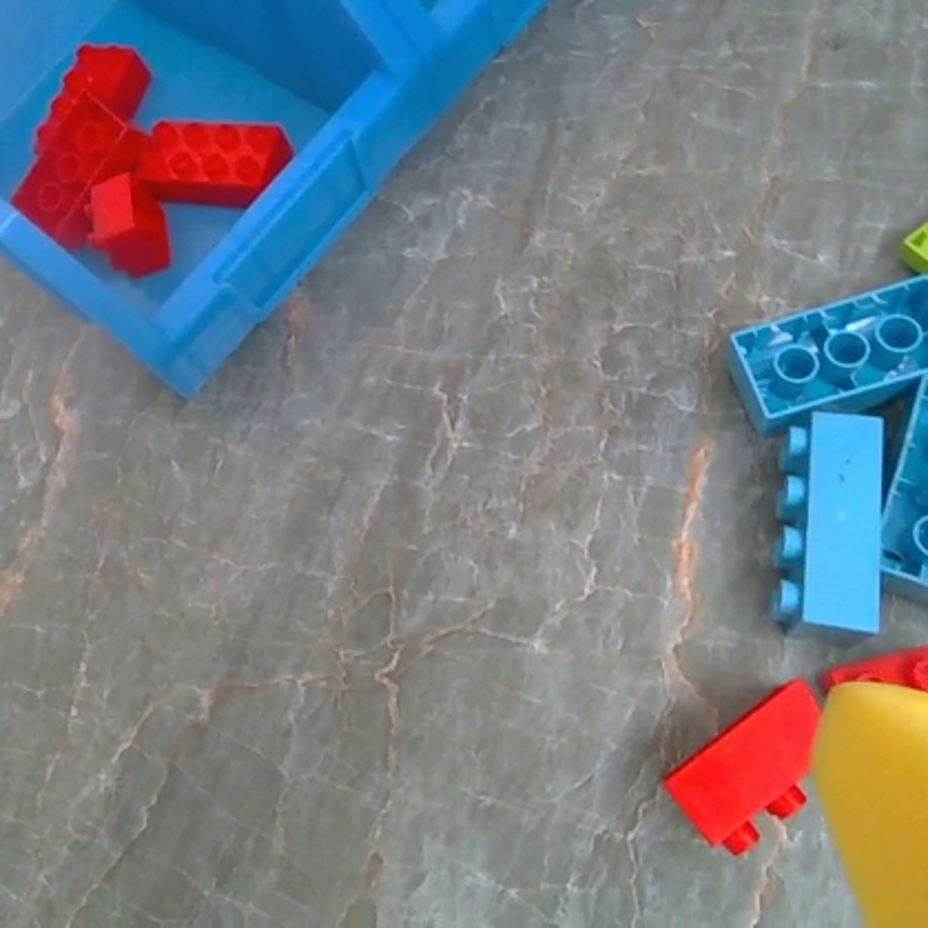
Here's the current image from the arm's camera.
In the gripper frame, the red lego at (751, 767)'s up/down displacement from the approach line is 5 in down.
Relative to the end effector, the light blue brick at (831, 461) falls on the right.
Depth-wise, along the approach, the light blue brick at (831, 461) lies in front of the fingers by 6 in.
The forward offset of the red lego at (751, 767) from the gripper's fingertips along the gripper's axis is 4 in.
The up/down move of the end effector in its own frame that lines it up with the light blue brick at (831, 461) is 2 in down.
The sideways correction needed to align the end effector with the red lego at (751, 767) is 4 in right.
